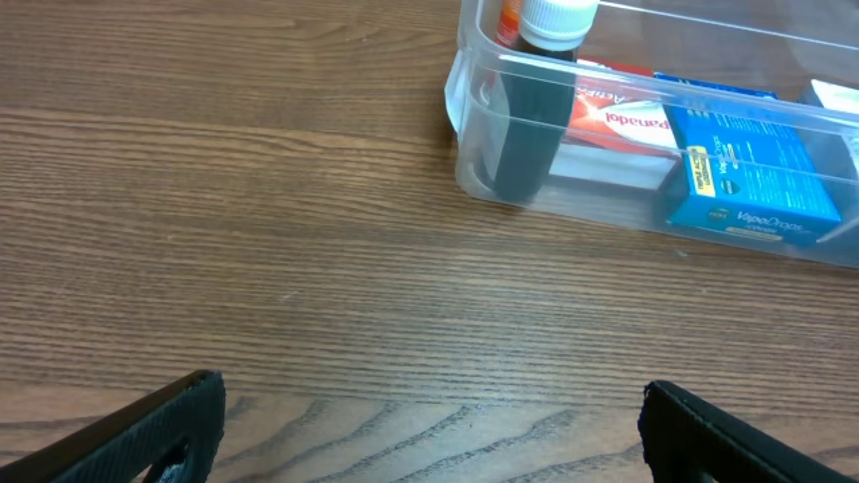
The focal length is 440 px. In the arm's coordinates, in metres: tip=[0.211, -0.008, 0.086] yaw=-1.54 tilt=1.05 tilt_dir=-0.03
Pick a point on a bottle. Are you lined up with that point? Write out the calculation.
Bottle: at (556, 20)
Going straight down, the gripper lands at: (402, 460)
Error right in the image ≈ 0.048 m
Error up in the image ≈ 0.141 m
Image right, in the arm's axes = (cos(yaw), sin(yaw)) = (cos(-1.54), sin(-1.54)) = (0.031, -1.000)
Image up, in the arm's axes = (-sin(yaw), cos(yaw)) = (1.000, 0.031)
Move = error right × image right + error up × image up = 0.048 × (0.031, -1.000) + 0.141 × (1.000, 0.031) = (0.142, -0.044) m
New position = tip + move = (0.211, -0.008) + (0.142, -0.044) = (0.353, -0.052) m
Length of the move = √(0.142² + (-0.044)²) = 0.149 m
Lined up (within 0.02 m)? 0.149 ≥ 0.02, so no
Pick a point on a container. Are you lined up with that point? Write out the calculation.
Container: at (768, 44)
Going straight down, the gripper lands at: (402, 460)
Error right in the image ≈ 0.215 m
Error up in the image ≈ 0.227 m
Image right, in the arm's axes = (cos(yaw), sin(yaw)) = (cos(-1.54), sin(-1.54)) = (0.031, -1.000)
Image up, in the arm's axes = (-sin(yaw), cos(yaw)) = (1.000, 0.031)
Move = error right × image right + error up × image up = 0.215 × (0.031, -1.000) + 0.227 × (1.000, 0.031) = (0.234, -0.208) m
New position = tip + move = (0.211, -0.008) + (0.234, -0.208) = (0.445, -0.216) m
Length of the move = √(0.234² + (-0.208)²) = 0.313 m
Lined up (within 0.02 m)? 0.313 ≥ 0.02, so no
